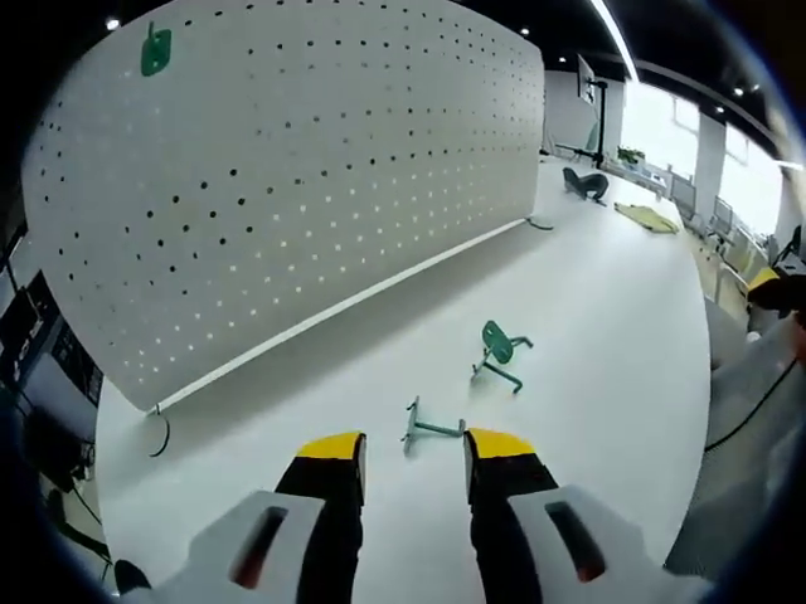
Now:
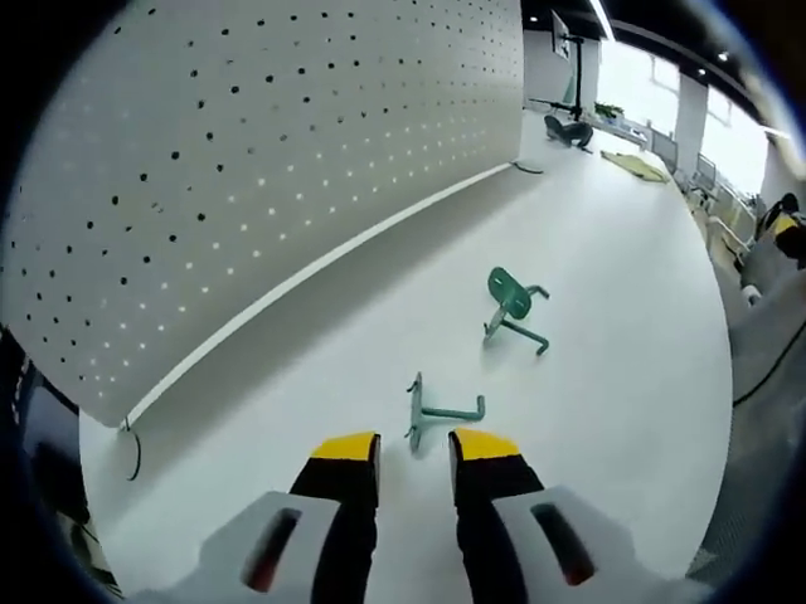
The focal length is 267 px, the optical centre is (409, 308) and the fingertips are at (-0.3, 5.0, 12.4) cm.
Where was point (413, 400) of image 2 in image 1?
[410, 416]
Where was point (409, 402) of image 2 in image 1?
[407, 418]
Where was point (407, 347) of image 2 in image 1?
[409, 377]
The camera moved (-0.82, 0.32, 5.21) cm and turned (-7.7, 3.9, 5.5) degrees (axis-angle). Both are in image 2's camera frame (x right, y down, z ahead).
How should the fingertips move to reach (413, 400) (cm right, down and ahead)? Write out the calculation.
Same point in image 1: (410, 416)
Lens distortion: too large to triangulate
Estimated depth ≈ 14.2 cm
Right of the camera ≈ 0.2 cm
Down from the camera ≈ 5.1 cm
From the fingertips = (right, down, depth) − fingertips = (0.2, 5.1, 14.2) − (-0.3, 5.0, 12.4) = (0.5, 0.1, 1.8) cm
Between the fingers? no
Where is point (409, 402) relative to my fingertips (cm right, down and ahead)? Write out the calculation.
Same point in image 1: (407, 418)
Lens distortion: too large to triangulate
Estimated depth ≈ 15.0 cm
Right of the camera ≈ 0.0 cm
Down from the camera ≈ 5.6 cm
From the fingertips = (right, down, depth) − fingertips = (0.0, 5.6, 15.0) − (-0.3, 5.0, 12.4) = (0.3, 0.6, 2.6) cm
Between the fingers? no
